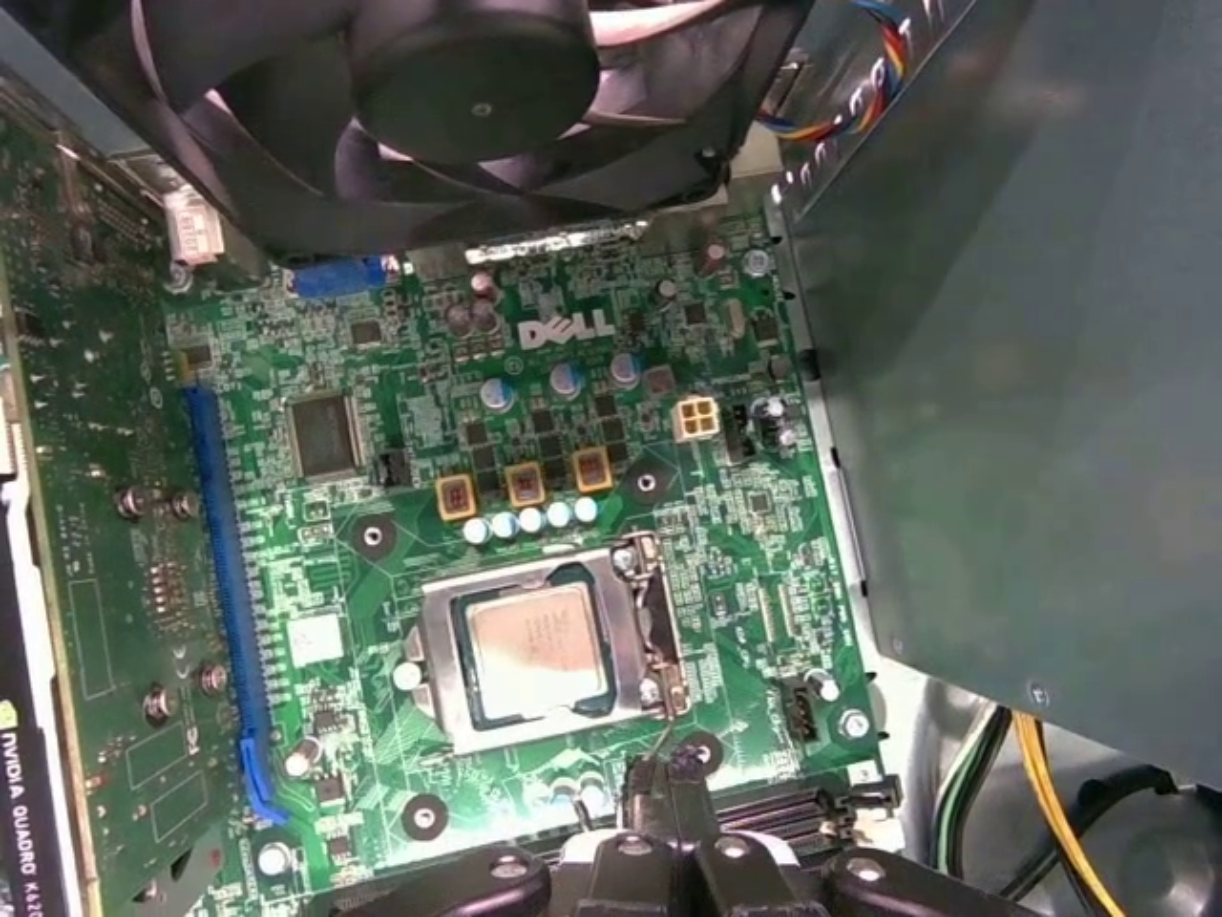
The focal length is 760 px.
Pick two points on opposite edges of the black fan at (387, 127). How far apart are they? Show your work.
Real span ≈ 9.6 cm
Edge pixels: (149, 127), (747, 127)
Span in the image = 747 - 149 = 598 px
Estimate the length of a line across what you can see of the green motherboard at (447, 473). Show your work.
Real span ≈ 17.8 cm
Edge pixels: (38, 533), (807, 422)
Span in the image = √((807 - 38)² + (533 - 422)²) = 777 px
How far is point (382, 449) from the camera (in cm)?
20.1
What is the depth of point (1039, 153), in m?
0.119
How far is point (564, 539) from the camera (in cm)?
20.5
